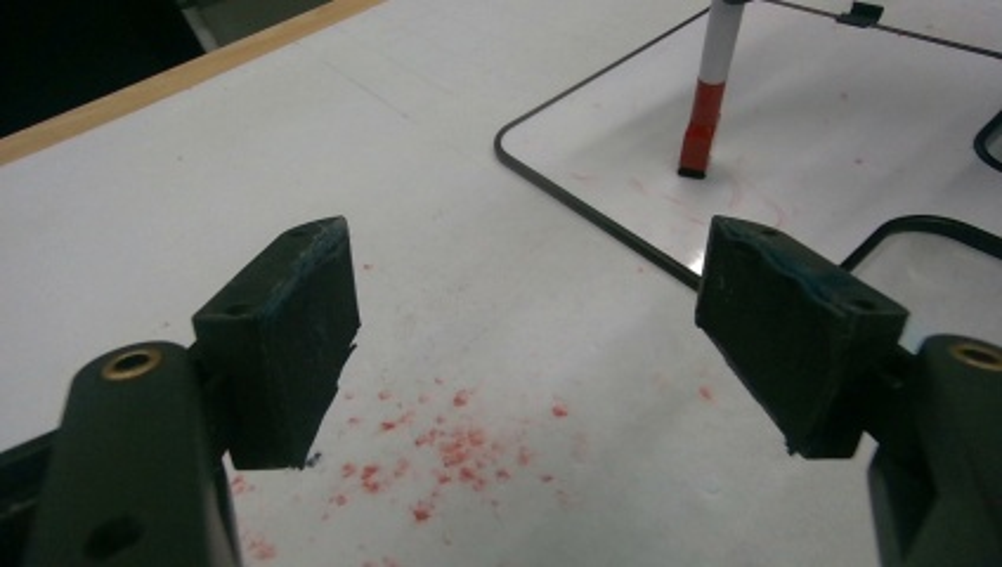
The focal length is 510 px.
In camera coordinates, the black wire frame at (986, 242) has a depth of 6.9 in.
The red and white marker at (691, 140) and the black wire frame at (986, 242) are 4.1 in apart.
